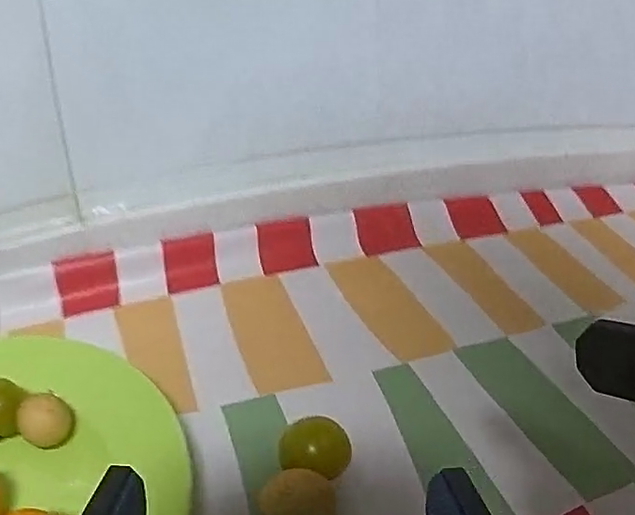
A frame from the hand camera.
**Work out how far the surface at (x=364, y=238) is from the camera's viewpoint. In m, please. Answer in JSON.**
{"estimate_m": 0.404}

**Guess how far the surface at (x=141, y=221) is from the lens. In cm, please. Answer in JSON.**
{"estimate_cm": 36.1}

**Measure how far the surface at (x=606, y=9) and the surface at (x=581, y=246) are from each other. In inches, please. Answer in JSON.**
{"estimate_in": 8.6}

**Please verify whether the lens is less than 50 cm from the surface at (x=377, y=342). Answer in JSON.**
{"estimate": true}

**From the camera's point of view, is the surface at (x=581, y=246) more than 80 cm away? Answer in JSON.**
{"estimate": false}

